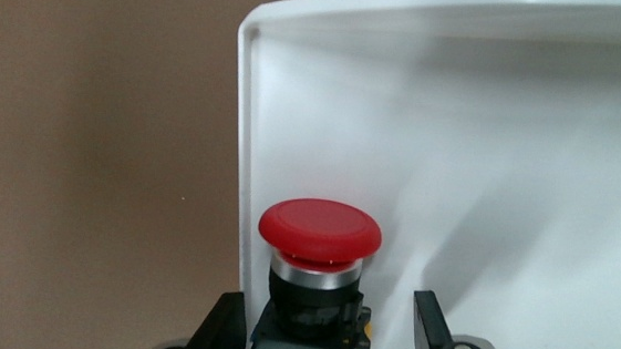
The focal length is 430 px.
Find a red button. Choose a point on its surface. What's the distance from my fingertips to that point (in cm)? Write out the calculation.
Where the fingertips would meet: at (328, 309), depth ≈ 16.4 cm
Red button: at (321, 232), depth ≈ 12.7 cm
Forward = object depth − fingertip depth = 12.7 − 16.4 = -3.7 cm
Right of the fingertips ≈ 0.0 cm
Down from the fingertips ≈ -3.7 cm
Total distance = √(forward² + right² + down²) = √((-3.7)² + 0.0² + (-3.7)²) = 5.2 cm
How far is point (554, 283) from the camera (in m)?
0.159
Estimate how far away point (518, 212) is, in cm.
15.3
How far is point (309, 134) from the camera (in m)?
0.146
